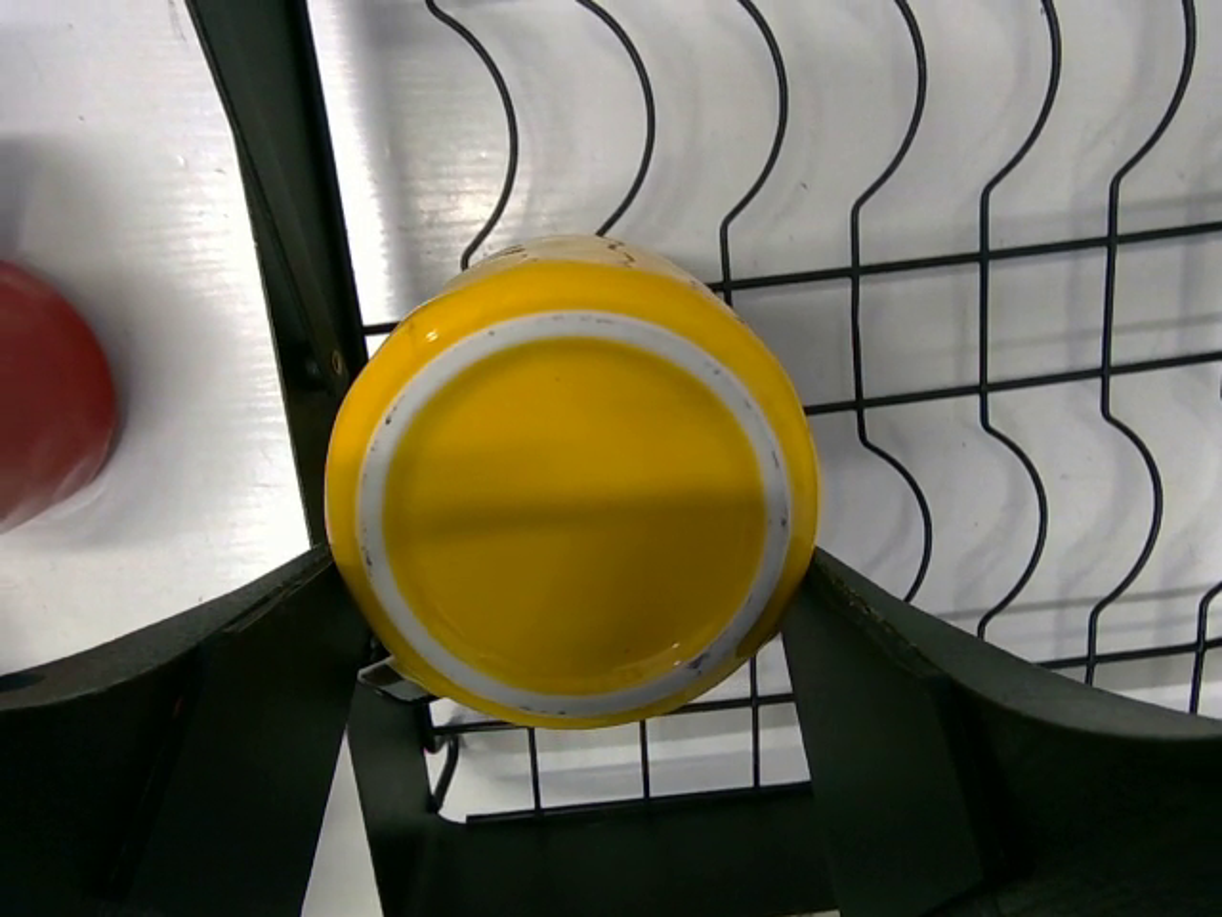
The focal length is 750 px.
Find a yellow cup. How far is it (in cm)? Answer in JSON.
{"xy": [575, 472], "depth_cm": 11.6}
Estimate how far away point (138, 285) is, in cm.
22.7
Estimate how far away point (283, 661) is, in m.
0.106
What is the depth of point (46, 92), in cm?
21.4
